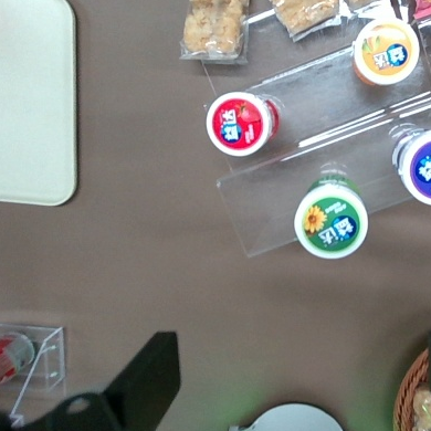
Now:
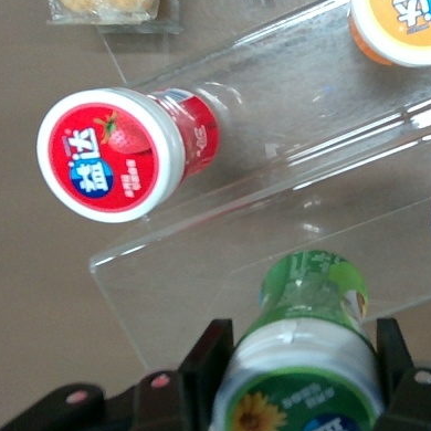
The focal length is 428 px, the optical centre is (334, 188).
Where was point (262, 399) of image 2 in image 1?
[317, 208]
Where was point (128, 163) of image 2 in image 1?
[249, 126]
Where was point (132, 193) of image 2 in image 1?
[249, 141]
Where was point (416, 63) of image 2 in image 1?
[383, 83]
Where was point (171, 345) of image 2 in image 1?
[255, 229]
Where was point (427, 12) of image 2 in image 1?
[387, 61]
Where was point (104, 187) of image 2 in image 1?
[236, 137]
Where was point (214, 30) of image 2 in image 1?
[269, 63]
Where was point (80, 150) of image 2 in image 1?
[227, 120]
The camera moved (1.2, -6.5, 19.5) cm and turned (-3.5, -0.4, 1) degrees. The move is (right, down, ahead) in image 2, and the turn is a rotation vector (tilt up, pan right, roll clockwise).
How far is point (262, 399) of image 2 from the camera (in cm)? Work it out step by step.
Same point in image 1: (317, 208)
Lens distortion: small
Corrected for the turn = (317, 208) rotated by (3.5, 0.4, -1) degrees = (320, 182)
Disparity in y = 182 - 399 = -217 px
Pixels from centre = 182 - 188 = -6 px
Depth = (focal length × move down - pixels from centre × move ahead) / disparity = (428 × (-6.5) - (-6) × 19.5) / (-217) = (-2782 - (-117)) / (-217) = -2665 / (-217) = 12.3 cm
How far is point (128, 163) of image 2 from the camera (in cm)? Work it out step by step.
Same point in image 1: (249, 126)
Lens distortion: small
Corrected for the turn = (249, 126) rotated by (3.5, 0.4, -1) degrees = (250, 101)
Disparity in x = 250 - 128 = 122 px
Pixels from centre = 250 - 334 = -84 px
Depth = (focal length × move right - pixels from centre × move ahead) / disparity = (428 × 1.2 - (-84) × 19.5) / 122 = (513.6 - (-1638)) / 122 = 2151.6 / 122 = 17.6 cm
